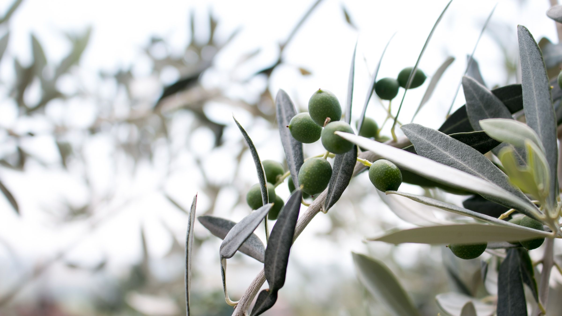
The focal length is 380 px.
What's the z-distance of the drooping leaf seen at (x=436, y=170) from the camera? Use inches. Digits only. 4.1
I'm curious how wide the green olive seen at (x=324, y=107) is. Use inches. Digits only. 0.5
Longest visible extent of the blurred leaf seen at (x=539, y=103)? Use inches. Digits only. 2.4
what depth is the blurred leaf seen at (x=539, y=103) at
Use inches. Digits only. 5.1
